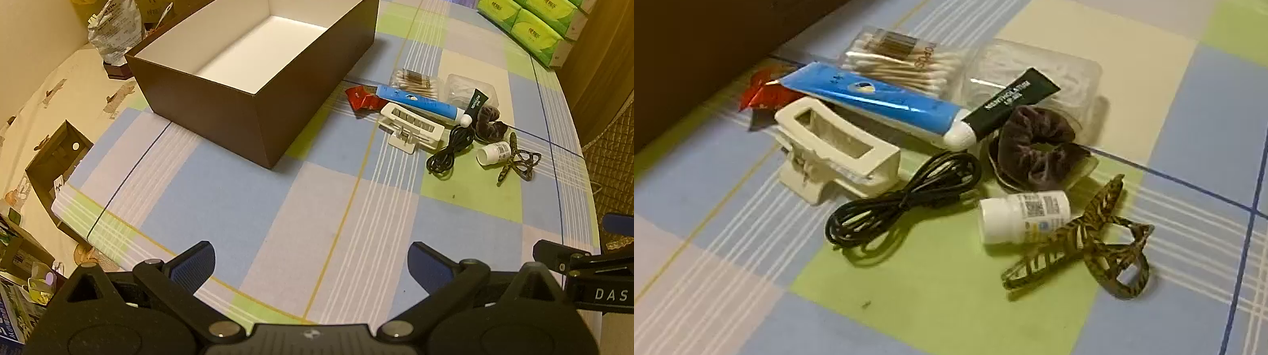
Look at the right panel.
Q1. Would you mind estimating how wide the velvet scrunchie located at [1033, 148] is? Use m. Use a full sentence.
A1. The width of the velvet scrunchie located at [1033, 148] is 0.046 m.

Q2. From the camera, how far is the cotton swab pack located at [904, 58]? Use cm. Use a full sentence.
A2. The range from the camera to the cotton swab pack located at [904, 58] is 39.9 cm.

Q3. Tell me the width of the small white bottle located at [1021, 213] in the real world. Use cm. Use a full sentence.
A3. From the image, the width of the small white bottle located at [1021, 213] is estimated at 2.7 cm.

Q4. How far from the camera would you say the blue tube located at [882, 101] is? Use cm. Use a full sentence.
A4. Looking through the camera, the blue tube located at [882, 101] is about 36.7 cm away.

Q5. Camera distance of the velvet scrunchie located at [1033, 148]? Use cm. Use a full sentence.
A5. The camera sees the velvet scrunchie located at [1033, 148] at a depth of 34.4 cm.

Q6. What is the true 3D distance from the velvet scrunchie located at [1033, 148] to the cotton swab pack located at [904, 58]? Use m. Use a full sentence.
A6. The straight-line distance between the velvet scrunchie located at [1033, 148] and the cotton swab pack located at [904, 58] is 0.120 m.

